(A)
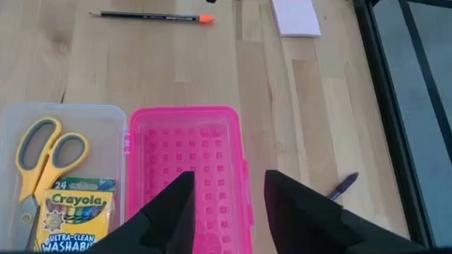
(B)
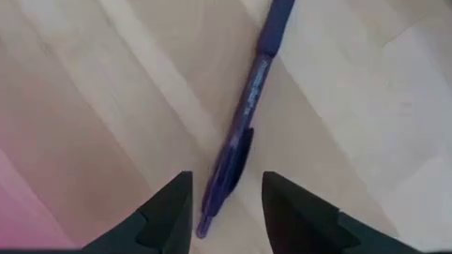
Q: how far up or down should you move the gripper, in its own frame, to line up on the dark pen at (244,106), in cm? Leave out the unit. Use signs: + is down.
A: -1.5
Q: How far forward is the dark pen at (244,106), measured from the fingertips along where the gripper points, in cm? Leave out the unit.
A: 5.4
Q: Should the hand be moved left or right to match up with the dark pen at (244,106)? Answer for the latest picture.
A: right
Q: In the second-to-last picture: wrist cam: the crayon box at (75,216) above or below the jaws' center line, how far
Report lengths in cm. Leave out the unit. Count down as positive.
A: +13.3
